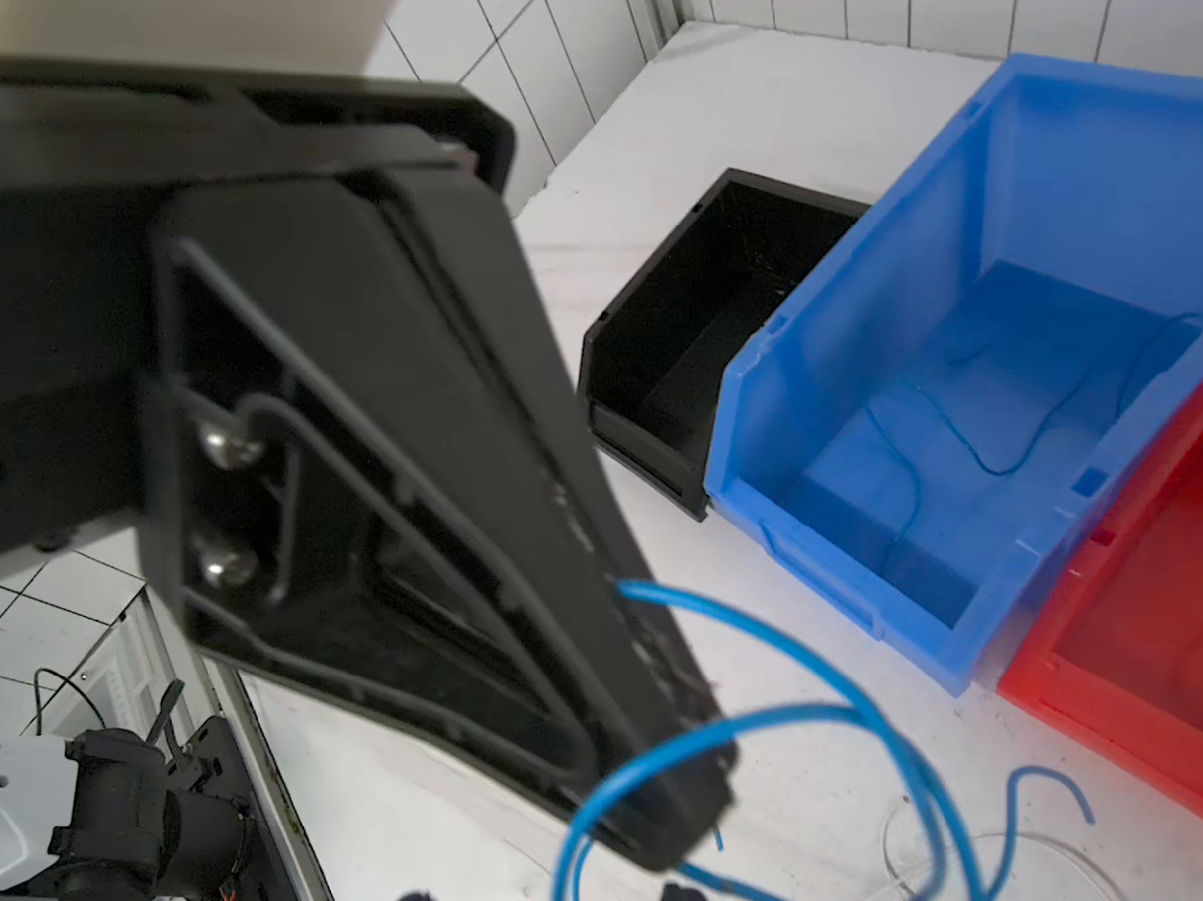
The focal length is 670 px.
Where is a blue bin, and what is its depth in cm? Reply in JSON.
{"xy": [947, 398], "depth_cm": 38.4}
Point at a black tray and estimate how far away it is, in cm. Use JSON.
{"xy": [763, 228], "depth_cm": 43.8}
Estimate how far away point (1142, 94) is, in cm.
28.8
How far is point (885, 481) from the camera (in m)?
0.38
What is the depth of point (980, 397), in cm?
37.5
